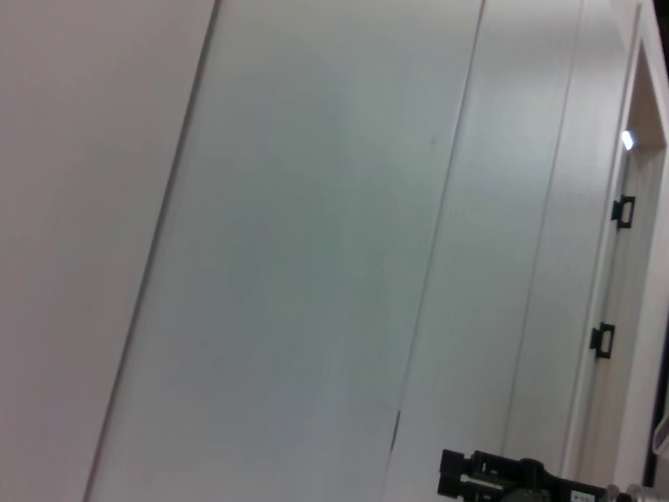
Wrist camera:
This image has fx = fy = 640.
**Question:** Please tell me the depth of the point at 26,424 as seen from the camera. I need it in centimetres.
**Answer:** 37.9 centimeters

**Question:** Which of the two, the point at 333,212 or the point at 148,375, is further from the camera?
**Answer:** The point at 333,212

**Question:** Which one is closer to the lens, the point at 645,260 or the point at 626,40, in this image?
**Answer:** The point at 626,40

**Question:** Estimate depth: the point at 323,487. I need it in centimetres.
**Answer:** 63.0 centimeters

